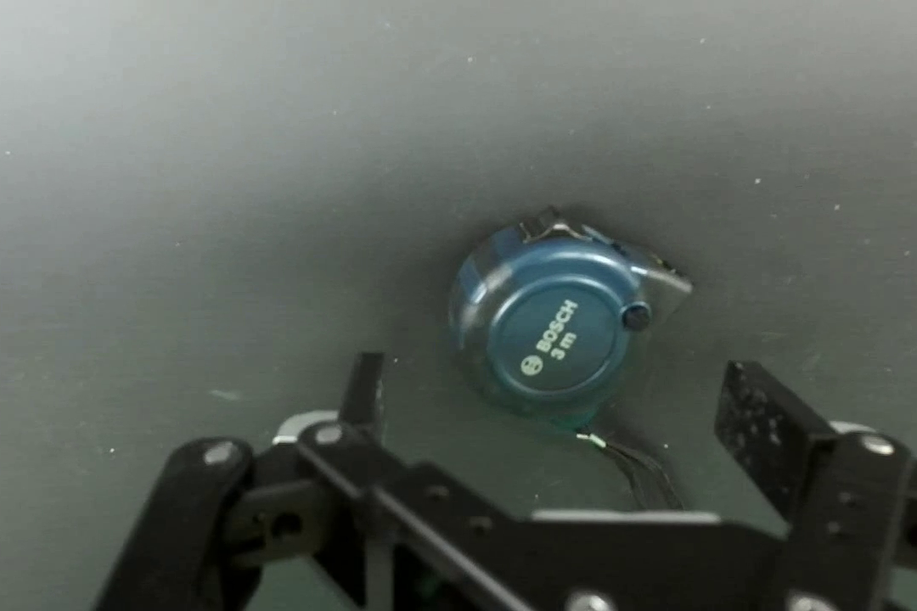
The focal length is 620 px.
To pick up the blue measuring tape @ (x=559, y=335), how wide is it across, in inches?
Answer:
2.4
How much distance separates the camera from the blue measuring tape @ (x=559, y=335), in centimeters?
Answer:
18.6
